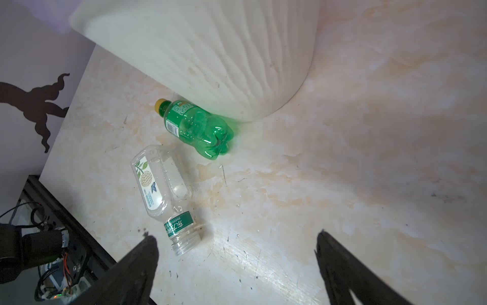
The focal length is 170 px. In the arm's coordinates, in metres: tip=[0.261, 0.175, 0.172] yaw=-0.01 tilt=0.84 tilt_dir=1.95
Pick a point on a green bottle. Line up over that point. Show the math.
Green bottle: pixel (196, 126)
Where the gripper would land: (279, 216)
Offset right in the picture ≈ -0.103 m
Offset up in the picture ≈ 0.120 m
Picture right, in the arm's axes = (cos(yaw), sin(yaw)) = (cos(-0.01), sin(-0.01)) = (1.000, -0.010)
Picture up, in the arm's axes = (-sin(yaw), cos(yaw)) = (0.010, 1.000)
Move = offset right × picture right + offset up × picture up = -0.103 × (1.000, -0.010) + 0.120 × (0.010, 1.000) = (-0.102, 0.121) m
Target = tip + move = (0.261, 0.175) + (-0.102, 0.121) = (0.159, 0.296) m
Distance to move = √((-0.102)² + 0.121²) = 0.158 m
Lined up before moving (within 0.02 m)? 0.158 ≥ 0.02, so no
